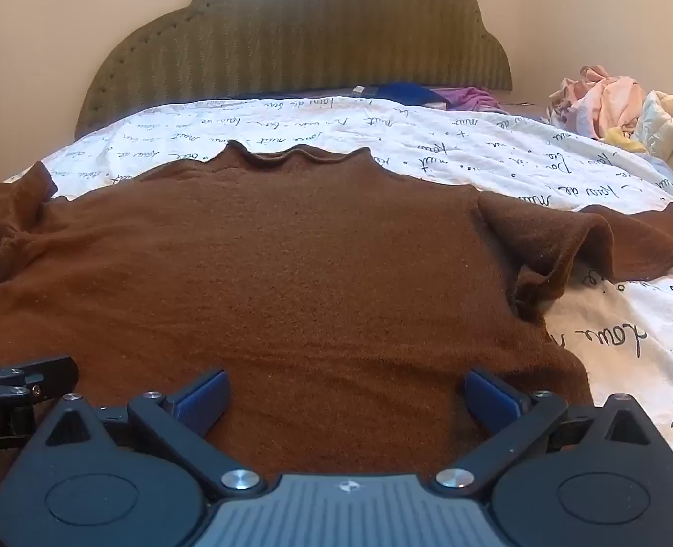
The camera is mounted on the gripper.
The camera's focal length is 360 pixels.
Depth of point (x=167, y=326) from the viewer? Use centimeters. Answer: 17.6 cm
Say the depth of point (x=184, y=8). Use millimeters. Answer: 799 mm
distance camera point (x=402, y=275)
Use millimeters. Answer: 210 mm
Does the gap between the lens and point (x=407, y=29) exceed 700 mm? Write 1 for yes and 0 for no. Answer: 1
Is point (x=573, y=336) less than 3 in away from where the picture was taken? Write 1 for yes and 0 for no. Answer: 0
